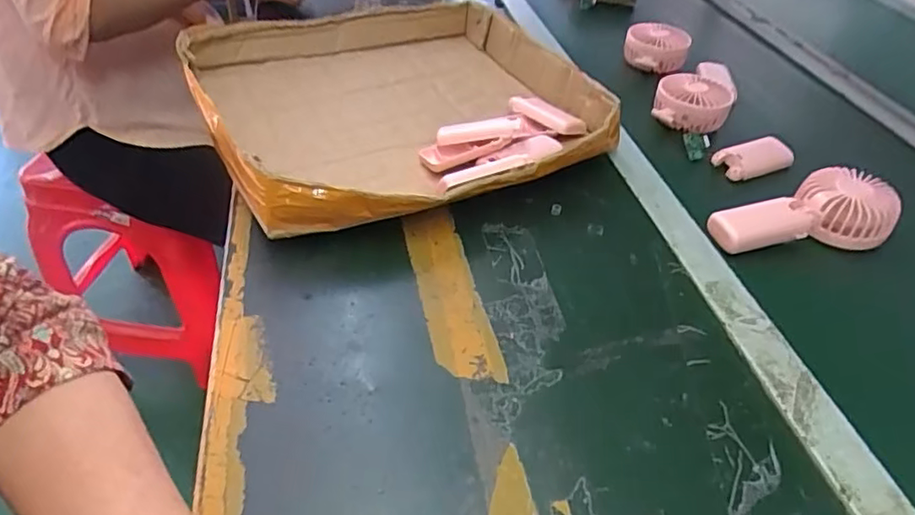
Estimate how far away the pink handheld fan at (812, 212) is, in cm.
55.7
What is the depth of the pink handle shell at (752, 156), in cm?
66.5
